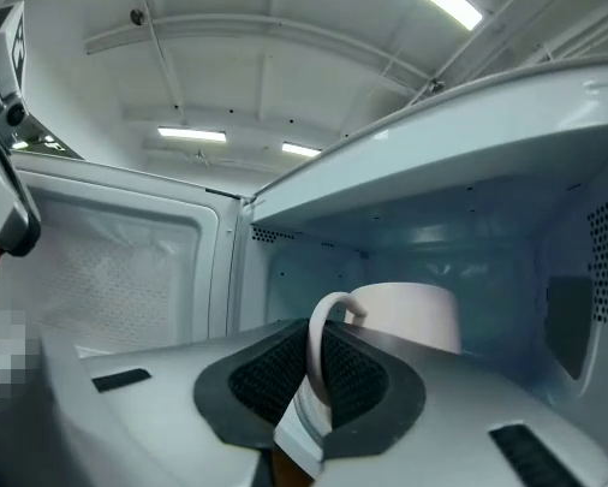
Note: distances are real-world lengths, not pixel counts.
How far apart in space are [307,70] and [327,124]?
105.0 cm

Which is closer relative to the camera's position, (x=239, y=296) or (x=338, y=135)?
(x=239, y=296)

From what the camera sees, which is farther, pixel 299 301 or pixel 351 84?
pixel 351 84

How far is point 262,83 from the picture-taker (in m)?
2.00

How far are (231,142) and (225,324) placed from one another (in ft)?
12.86

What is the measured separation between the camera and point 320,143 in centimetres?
300.2

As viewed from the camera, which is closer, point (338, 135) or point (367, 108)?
point (367, 108)

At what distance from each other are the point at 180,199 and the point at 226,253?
74mm

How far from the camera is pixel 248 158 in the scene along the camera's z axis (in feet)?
11.69

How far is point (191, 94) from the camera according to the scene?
220.9 centimetres

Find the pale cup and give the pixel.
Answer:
(411, 315)

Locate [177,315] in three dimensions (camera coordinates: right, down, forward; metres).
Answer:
(-0.131, 0.074, 0.163)

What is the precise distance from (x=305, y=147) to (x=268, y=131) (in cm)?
75.6

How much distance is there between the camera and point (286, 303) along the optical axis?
23.3 centimetres

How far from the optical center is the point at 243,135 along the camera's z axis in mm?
2998

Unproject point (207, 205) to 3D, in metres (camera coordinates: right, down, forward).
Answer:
(-0.104, -0.040, 0.182)

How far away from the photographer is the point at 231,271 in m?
0.19

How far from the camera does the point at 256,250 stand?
0.21 meters
